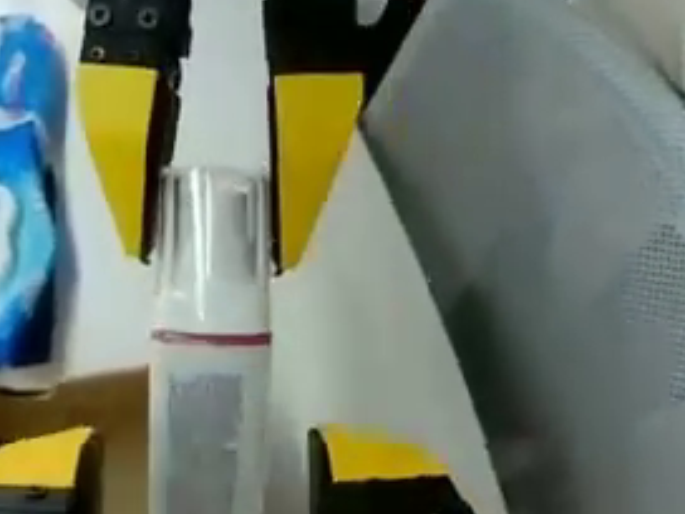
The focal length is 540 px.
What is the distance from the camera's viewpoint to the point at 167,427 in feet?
0.37

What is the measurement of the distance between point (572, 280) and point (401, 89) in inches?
6.87

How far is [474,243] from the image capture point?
34.2cm

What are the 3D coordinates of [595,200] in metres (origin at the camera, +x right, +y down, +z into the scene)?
(0.142, -0.026, 0.269)

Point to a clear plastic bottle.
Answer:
(210, 427)

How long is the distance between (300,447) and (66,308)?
6.42 inches

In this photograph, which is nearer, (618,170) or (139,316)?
(618,170)

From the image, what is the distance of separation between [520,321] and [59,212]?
0.31 metres

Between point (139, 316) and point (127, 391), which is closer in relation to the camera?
point (127, 391)

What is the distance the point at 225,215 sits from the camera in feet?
0.39

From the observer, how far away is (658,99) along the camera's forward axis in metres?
0.23

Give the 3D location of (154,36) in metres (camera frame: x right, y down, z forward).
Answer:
(-0.042, -0.051, 0.110)

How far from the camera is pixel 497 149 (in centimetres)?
31.3

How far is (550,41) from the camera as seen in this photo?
10.48 inches

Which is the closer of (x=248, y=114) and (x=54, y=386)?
(x=54, y=386)

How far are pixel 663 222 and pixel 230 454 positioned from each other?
9.29 inches

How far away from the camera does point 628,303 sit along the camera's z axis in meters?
0.26

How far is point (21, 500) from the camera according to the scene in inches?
2.81
